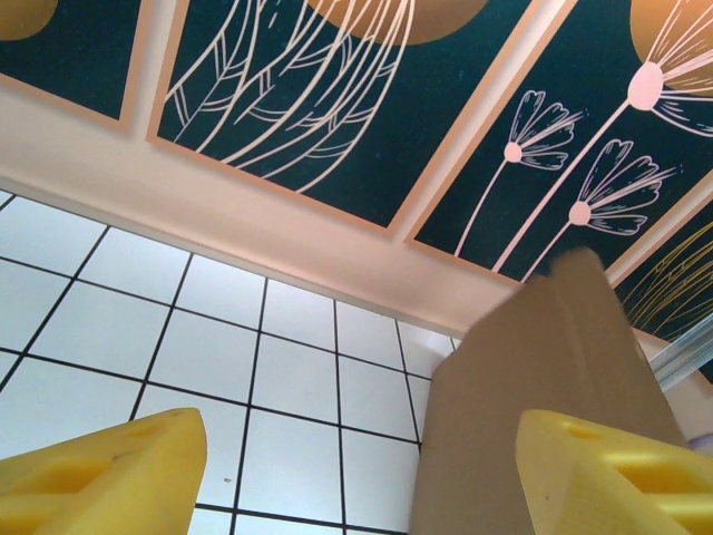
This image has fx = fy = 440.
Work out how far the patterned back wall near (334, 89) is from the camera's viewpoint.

48.8 cm

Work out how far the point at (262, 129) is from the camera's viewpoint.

51.1 cm

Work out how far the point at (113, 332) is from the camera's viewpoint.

42.6 cm

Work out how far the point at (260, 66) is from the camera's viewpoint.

46.8 cm

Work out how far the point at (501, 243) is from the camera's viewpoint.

63.4 cm

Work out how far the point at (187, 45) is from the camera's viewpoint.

45.1 cm

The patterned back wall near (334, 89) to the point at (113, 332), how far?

34.3 cm

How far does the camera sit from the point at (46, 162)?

51.5 cm

